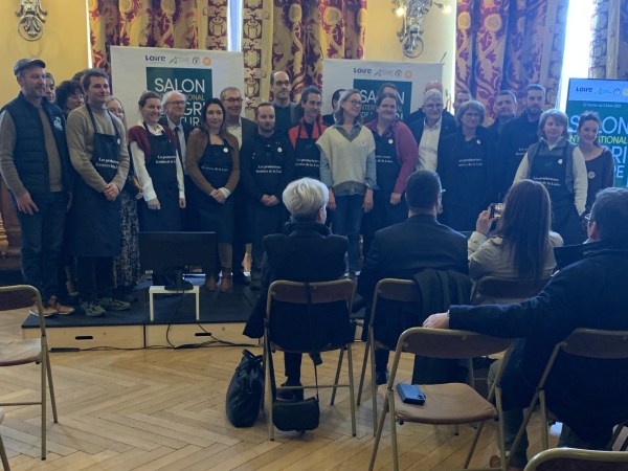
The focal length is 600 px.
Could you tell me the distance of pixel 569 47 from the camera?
6.89m

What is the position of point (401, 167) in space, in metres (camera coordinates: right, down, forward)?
(0.70, -0.54, 4.78)

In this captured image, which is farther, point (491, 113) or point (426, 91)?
point (491, 113)

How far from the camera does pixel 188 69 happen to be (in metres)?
5.19

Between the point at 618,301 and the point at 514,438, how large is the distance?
2.80ft

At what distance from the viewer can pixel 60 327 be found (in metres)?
3.79

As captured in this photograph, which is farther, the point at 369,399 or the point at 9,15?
the point at 9,15

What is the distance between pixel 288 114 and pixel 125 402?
289 centimetres

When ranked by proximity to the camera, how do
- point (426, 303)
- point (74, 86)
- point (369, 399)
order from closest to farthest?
1. point (426, 303)
2. point (369, 399)
3. point (74, 86)

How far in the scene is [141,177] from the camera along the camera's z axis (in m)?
4.36

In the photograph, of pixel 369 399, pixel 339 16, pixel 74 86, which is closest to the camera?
pixel 369 399

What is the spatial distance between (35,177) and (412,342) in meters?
2.87

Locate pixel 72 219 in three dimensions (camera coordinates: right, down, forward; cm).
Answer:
(-159, -11, 396)

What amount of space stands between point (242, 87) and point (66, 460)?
12.0 feet

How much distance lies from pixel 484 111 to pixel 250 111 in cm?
245

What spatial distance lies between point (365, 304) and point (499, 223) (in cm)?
74

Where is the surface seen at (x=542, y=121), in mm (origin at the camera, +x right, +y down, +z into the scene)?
(1761, -874, 4609)

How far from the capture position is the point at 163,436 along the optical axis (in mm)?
2654

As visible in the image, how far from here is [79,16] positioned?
5.80 m

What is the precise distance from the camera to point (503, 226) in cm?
270

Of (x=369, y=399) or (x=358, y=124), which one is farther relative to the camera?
(x=358, y=124)

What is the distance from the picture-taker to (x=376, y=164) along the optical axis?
187 inches

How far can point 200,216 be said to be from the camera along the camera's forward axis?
15.2 ft
